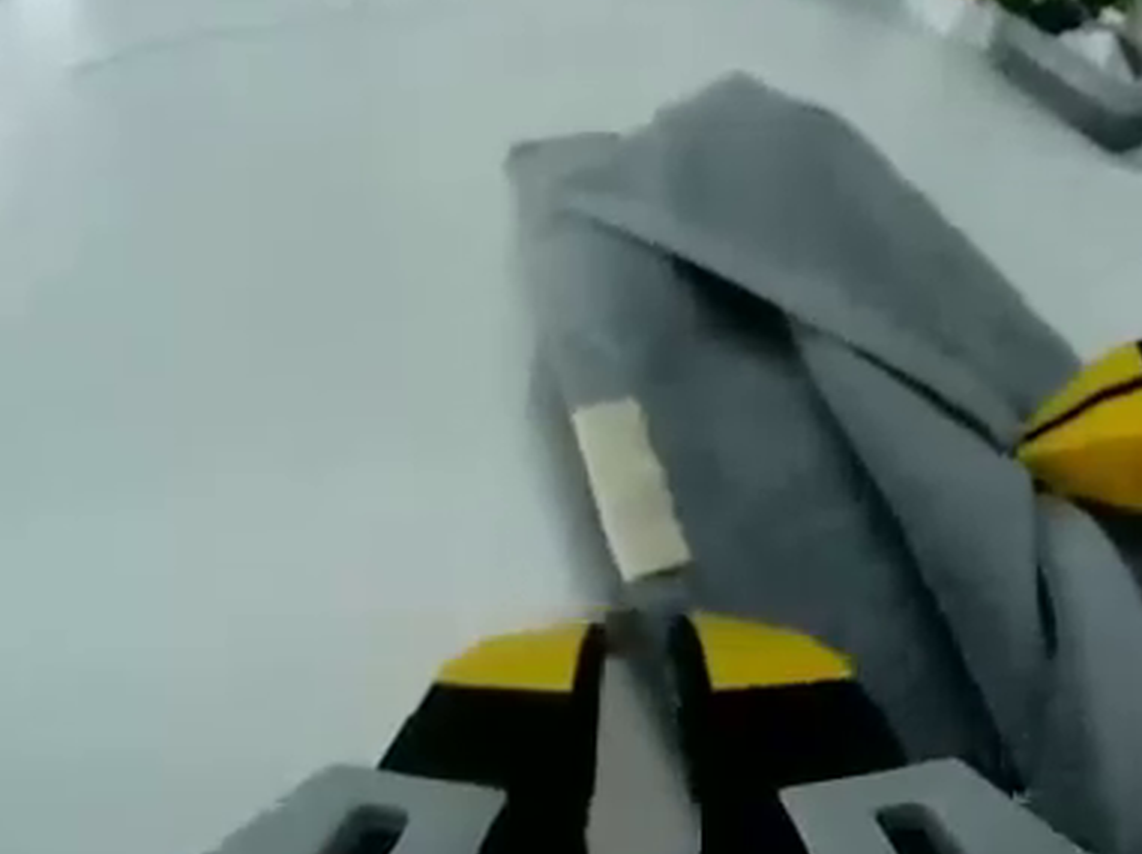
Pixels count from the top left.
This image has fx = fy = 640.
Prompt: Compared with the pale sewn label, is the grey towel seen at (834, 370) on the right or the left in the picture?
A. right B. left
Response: A

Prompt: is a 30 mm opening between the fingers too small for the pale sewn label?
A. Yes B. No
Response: B

